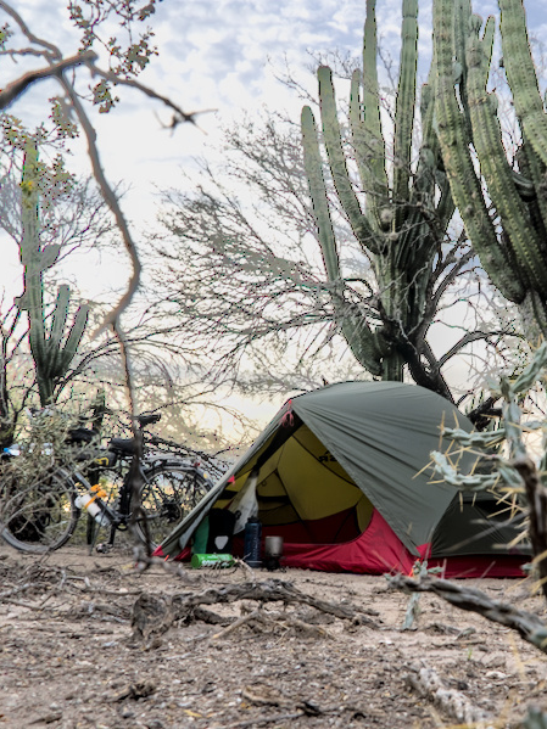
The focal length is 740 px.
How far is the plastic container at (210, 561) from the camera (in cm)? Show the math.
Endpoints: (190, 560), (235, 560)
True size ≈ 39.4 cm
Apparent size = 235 − 190 = 45 px
Distance from the camera = focal length × true size / apparent size = 740 × 39.4 / 45 = 647.9 cm
